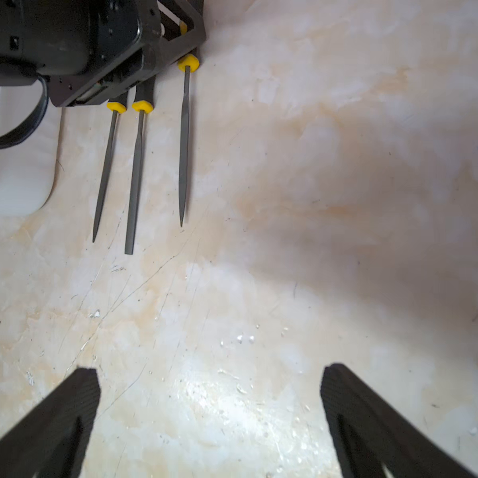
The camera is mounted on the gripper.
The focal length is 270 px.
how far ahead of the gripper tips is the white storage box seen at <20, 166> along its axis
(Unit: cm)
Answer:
18.7 centimeters forward.
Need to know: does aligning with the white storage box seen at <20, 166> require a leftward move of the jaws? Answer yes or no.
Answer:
Yes
